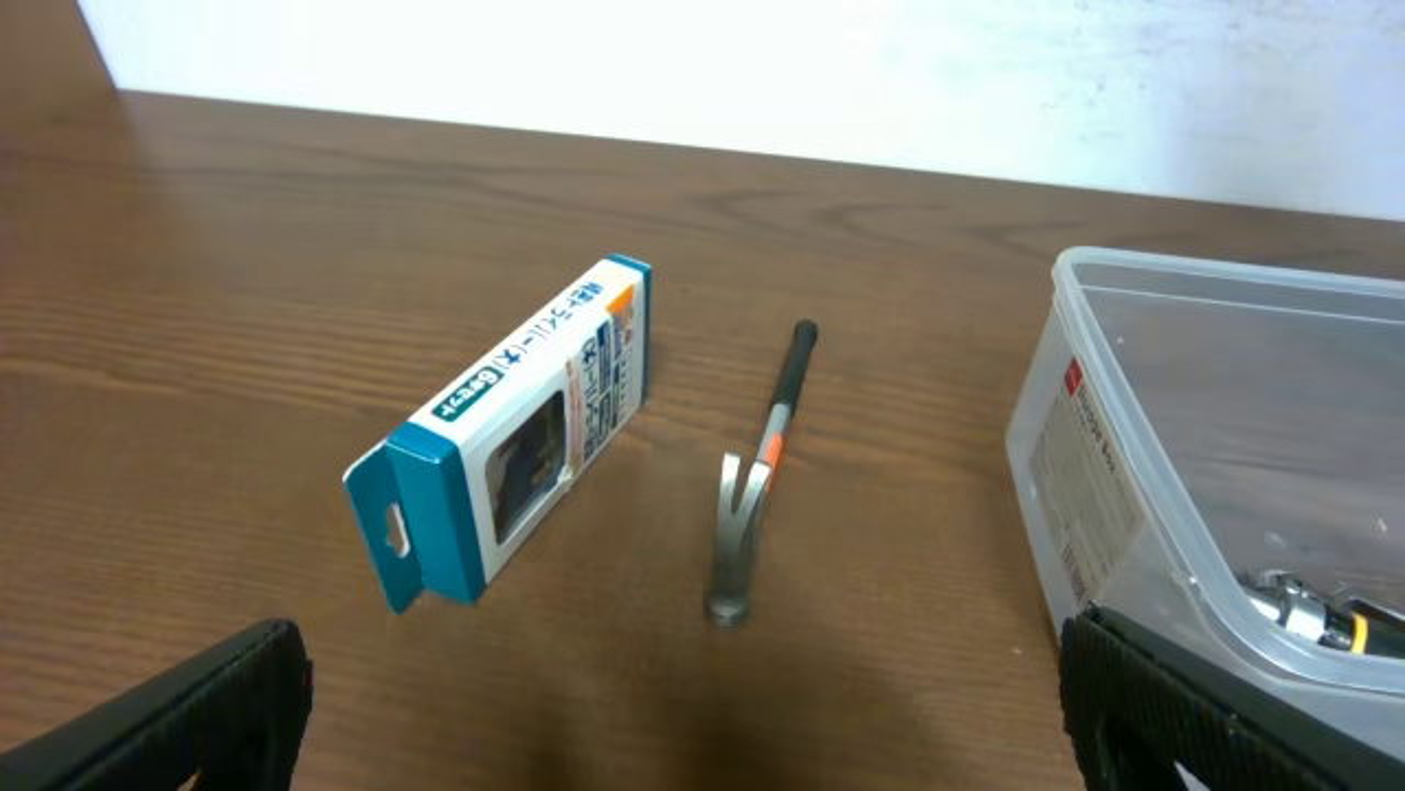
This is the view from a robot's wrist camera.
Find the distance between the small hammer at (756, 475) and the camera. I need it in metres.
It's roughly 0.239m from the lens.
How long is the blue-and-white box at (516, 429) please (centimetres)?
I'd put the blue-and-white box at (516, 429) at 14.4cm.
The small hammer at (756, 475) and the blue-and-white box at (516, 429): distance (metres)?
That's roughly 0.083m.
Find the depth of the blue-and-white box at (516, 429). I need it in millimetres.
Roughly 244mm.
